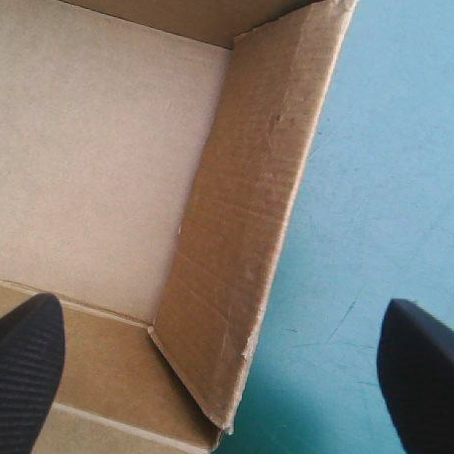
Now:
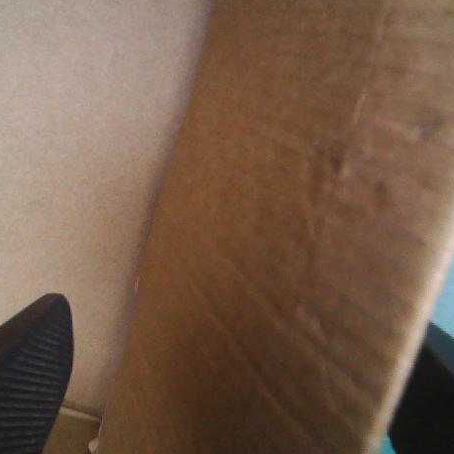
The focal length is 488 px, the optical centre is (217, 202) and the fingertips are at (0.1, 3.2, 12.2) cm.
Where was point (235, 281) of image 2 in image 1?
[239, 183]
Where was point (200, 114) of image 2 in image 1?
[219, 126]
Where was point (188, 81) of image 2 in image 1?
[210, 119]
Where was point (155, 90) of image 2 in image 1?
[191, 124]
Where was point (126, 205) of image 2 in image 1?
[173, 190]
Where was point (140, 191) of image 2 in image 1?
[181, 181]
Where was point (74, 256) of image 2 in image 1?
[140, 220]
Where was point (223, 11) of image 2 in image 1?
[230, 77]
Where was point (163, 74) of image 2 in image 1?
[196, 115]
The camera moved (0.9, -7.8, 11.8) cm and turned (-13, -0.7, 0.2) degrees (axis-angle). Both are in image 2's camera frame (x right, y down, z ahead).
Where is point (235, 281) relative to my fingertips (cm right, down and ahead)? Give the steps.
In image 1: (239, 183)
Lens distortion: small
Without the rotation = (239, 183) rotated by (13, 0.7, -0.2) degrees = (246, 69)
Parallax in y = 69 − 281 = -212 px
Pixels from centre = 69 − 202 = -133 px
Depth = (focal length × move down − pixels from centre × move ahead) / parallax = (488 × (-7.8) − (-133) × 11.8) / (-212) = (-3806.4 − (-1569.4)) / (-212) = -2237 / (-212) = 10.6 cm
Right of the camera = (x − centre x) × depth / focal length = (235 − 217) × 10.6 / 488 = 0.4 cm
Down from the camera = (y − centre y) × depth / focal length = (281 − 202) × 10.6 / 488 = 1.7 cm
From the fingertips = (right, down, depth) − fingertips = (0.4, 1.7, 10.6) − (0.1, 3.2, 12.2) = (0.3, -1.5, -1.6) cm
If I closed now, would that point be between the fingertips? no
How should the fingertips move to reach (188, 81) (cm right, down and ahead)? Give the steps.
In image 1: (210, 119)
Lens distortion: small
Without the rotation = (210, 119) rotated by (13, 0.7, -0.2) degrees = (215, -2)
Parallax in y = -2 − 81 = -83 px
Pixels from centre = -2 − 202 = -204 px
Depth = (focal length × move down − pixels from centre × move ahead) / parallax = (488 × (-7.8) − (-204) × 11.8) / (-83) = (-3806.4 − (-2407.2)) / (-83) = -1399.2 / (-83) = 16.9 cm
Right of the camera = (x − centre x) × depth / focal length = (188 − 217) × 16.9 / 488 = -1.0 cm
Down from the camera = (y − centre y) × depth / focal length = (81 − 202) × 16.9 / 488 = -4.2 cm
From the fingertips = (right, down, depth) − fingertips = (-1.0, -4.2, 16.9) − (0.1, 3.2, 12.2) = (-1.1, -7.4, 4.7) cm
If I closed now, would that point be between the fingertips? no
